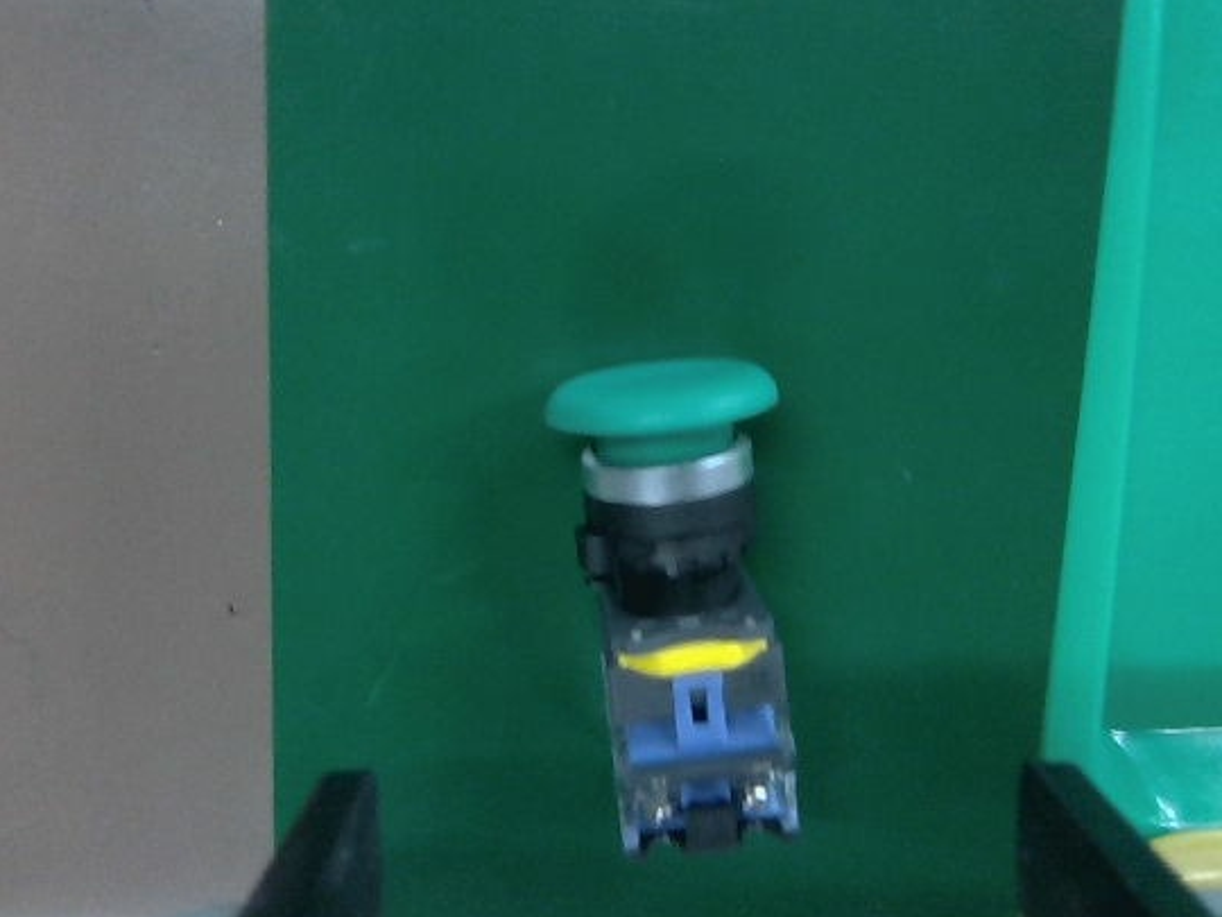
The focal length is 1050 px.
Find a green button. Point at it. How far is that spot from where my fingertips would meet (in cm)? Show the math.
Where the fingertips would meet: at (695, 798), depth ~ 16.0 cm
Green button: at (668, 410), depth ~ 17.0 cm
Forward = object depth - fingertip depth = 17.0 - 16.0 = 1.0 cm
Right of the fingertips ~ -0.4 cm
Down from the fingertips ~ -5.9 cm
Straight-line distance = sqrt(forward**2 + right**2 + down**2) = sqrt(1.0**2 + (-0.4)**2 + (-5.9)**2) = 6.0 cm
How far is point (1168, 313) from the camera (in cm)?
26.3
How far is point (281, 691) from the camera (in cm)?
19.1
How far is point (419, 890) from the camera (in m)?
0.200
